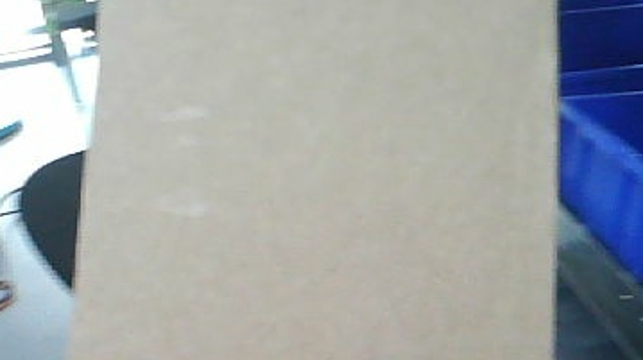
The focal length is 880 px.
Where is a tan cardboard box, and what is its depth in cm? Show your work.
Location: (314, 301)
Edges: (78, 278), (554, 287)
Span in the image = √((554 - 78)² + (287 - 278)²) = 476 px
Physical span ≈ 4.4 cm
Distance from the camera = focal length × physical span / span in the image = 880 × 4.4 / 476 = 8.1 cm
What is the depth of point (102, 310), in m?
0.08
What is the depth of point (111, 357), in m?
0.08
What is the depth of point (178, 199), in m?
0.08
